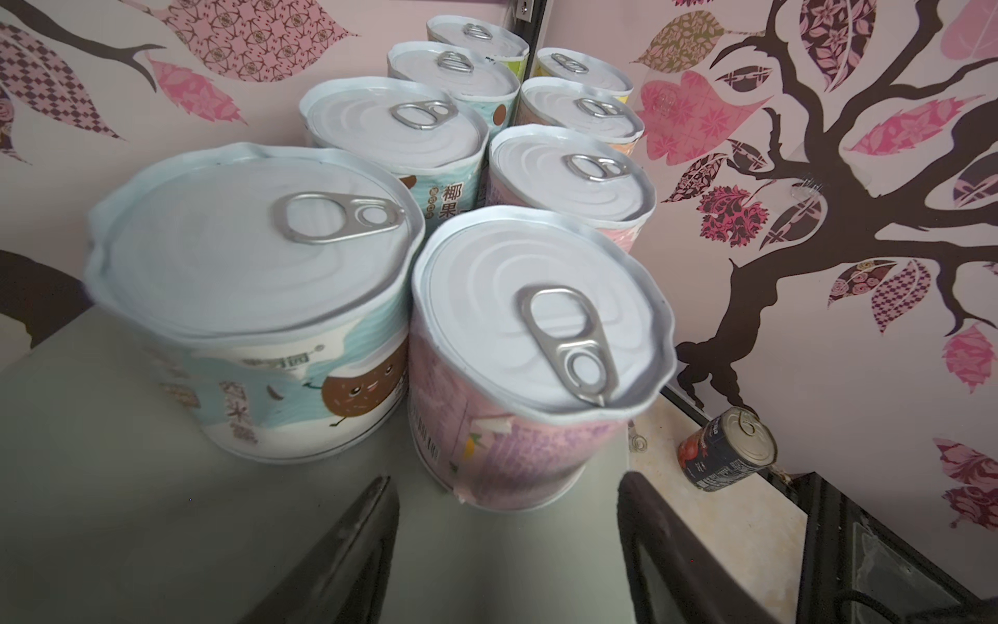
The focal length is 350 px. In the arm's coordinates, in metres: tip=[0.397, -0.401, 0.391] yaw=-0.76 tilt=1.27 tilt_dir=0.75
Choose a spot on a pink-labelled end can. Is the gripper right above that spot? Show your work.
Pink-labelled end can: at (517, 324)
Going straight down, the gripper lands at: (501, 498)
Error right in the picture ≈ -0.003 m
Error up in the picture ≈ 0.026 m
Picture right, in the arm's axes = (cos(yaw), sin(yaw)) = (cos(-0.76), sin(-0.76)) = (0.725, -0.689)
Picture up, in the arm's axes = (-sin(yaw), cos(yaw)) = (0.689, 0.725)
Move = error right * picture right + error up * picture up = -0.003 * (0.725, -0.689) + 0.026 * (0.689, 0.725) = (0.016, 0.021) m
Goal = tip + move = (0.397, -0.401) + (0.016, 0.021) = (0.413, -0.380) m
Distance to move = sqrt(0.016^2 + 0.021^2) = 0.026 m
Lined up (within 0.02 m)? 0.026 >= 0.02, so no
